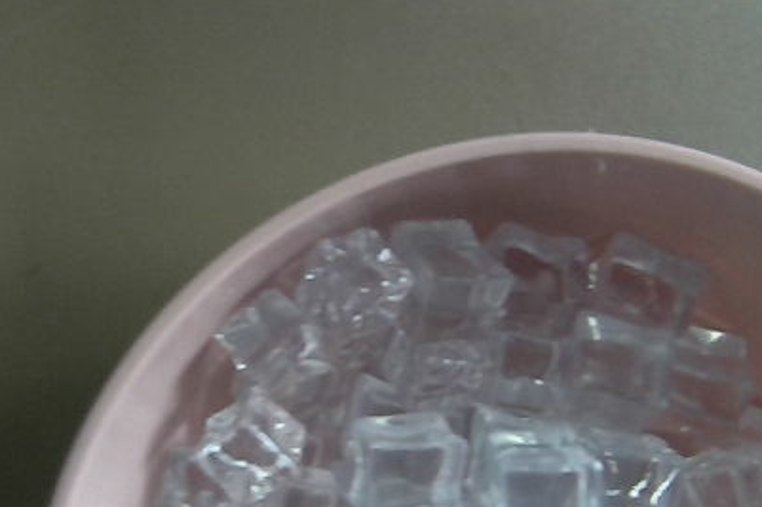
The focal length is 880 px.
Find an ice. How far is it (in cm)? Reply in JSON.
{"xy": [647, 285], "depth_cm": 21.1}
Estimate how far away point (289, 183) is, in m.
0.256
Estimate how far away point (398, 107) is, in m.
0.257
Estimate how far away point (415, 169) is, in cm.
16.0
